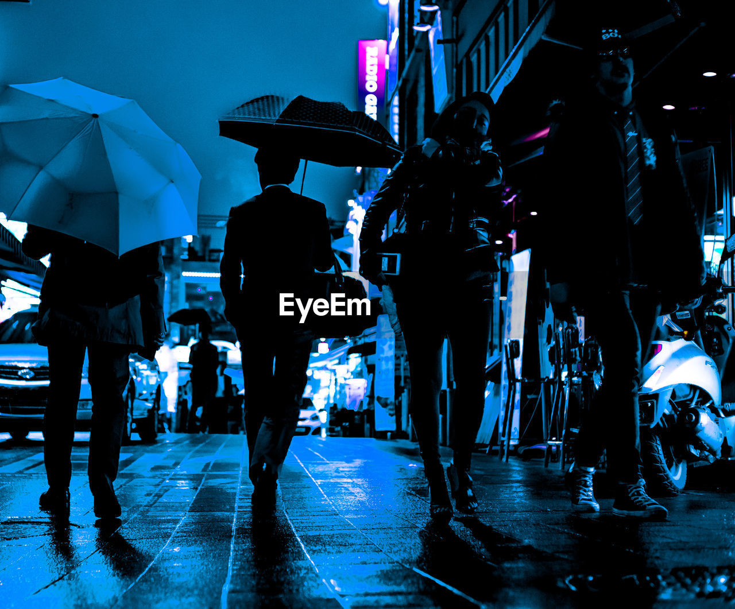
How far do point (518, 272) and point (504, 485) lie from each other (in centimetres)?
552

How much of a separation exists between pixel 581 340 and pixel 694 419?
1382 mm

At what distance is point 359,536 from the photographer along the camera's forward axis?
3.11 m

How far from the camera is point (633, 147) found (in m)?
3.93

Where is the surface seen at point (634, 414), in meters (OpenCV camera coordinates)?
(1.26, 0.52, 3.67)

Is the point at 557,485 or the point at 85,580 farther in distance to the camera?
the point at 557,485

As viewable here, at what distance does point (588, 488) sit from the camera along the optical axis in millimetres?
3973

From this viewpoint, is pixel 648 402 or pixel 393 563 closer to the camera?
pixel 393 563

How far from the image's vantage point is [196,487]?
5312mm

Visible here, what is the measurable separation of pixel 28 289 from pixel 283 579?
19533 millimetres

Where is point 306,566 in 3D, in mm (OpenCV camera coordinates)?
(-194, 832, 2465)

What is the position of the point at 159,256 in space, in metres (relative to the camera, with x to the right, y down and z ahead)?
(-1.08, -0.25, 4.04)

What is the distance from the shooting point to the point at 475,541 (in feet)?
9.55

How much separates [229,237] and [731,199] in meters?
6.78

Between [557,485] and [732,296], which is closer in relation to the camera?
[557,485]

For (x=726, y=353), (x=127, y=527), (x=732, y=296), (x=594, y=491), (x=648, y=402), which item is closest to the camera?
(x=127, y=527)

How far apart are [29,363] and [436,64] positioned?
31.5 feet

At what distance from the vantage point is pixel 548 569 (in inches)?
93.4

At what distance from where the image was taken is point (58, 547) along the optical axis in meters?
2.82

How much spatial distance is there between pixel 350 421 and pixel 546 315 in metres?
13.0

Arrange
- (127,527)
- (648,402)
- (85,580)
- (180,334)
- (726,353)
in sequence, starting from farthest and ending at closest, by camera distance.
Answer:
(180,334) → (726,353) → (648,402) → (127,527) → (85,580)

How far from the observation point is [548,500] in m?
4.47

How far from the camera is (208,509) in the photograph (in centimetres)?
404
